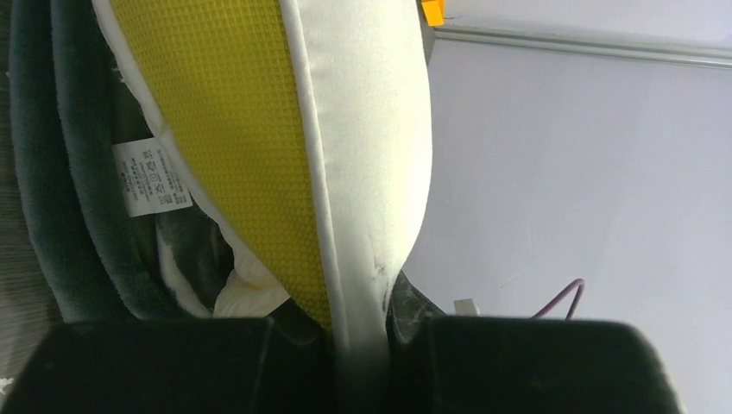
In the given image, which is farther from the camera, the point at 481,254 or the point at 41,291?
the point at 481,254

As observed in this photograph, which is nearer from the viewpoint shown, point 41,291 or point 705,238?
point 41,291

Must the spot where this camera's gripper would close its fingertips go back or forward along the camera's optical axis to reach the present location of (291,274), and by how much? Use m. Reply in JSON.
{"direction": "back", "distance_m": 0.057}

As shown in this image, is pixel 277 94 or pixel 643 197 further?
pixel 643 197

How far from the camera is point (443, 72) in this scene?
0.953 m

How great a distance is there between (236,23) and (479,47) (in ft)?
3.154

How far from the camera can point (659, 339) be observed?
799 millimetres

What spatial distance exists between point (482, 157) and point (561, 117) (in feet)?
0.651

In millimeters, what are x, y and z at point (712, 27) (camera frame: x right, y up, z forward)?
(663, 349, 708)

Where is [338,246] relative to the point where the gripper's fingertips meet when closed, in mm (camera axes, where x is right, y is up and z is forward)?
(-4, 9, -61)

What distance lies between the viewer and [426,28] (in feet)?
2.859

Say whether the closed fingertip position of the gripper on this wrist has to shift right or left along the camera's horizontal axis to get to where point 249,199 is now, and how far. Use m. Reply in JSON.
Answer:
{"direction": "left", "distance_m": 0.028}

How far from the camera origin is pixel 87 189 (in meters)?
0.208

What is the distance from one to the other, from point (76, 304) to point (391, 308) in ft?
0.732

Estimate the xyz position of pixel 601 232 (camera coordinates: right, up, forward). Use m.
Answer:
(0.533, -0.052, 0.837)

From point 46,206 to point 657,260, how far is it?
101.6 cm

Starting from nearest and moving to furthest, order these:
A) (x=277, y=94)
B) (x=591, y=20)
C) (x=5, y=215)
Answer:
1. (x=277, y=94)
2. (x=5, y=215)
3. (x=591, y=20)

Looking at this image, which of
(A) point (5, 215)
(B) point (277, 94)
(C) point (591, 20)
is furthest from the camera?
(C) point (591, 20)

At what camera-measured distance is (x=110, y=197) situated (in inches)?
8.40

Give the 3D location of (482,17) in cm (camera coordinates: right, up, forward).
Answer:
(27.2, 44.8, 86.4)

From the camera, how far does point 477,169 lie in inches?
36.35

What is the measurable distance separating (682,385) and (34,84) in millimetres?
1124

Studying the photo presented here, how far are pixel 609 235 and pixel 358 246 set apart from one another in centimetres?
92.5

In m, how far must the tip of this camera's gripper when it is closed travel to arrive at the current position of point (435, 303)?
0.853

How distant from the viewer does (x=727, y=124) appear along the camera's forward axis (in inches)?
30.26

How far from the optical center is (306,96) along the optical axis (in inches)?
3.56

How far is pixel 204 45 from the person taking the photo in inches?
3.74
